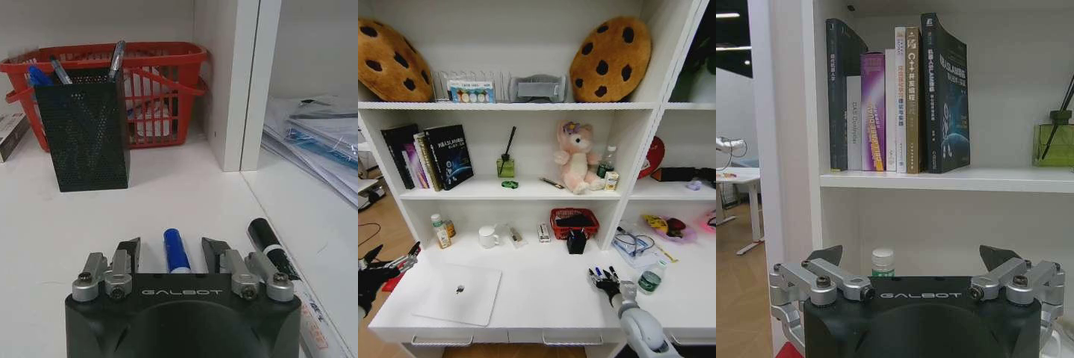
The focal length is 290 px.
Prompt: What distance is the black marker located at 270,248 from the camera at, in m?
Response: Depth: 0.208 m.

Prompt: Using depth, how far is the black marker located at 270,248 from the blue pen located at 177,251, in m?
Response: I'd say 0.066 m.

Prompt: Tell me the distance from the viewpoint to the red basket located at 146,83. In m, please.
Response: That's 0.331 m.

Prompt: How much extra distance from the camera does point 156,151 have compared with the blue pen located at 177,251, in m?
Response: Point 156,151 is farther by 0.177 m.

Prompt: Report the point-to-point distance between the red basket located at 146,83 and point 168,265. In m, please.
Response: Best guess: 0.218 m.

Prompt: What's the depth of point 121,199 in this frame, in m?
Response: Looks like 0.284 m.

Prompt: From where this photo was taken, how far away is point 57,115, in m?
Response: Estimated at 0.251 m.

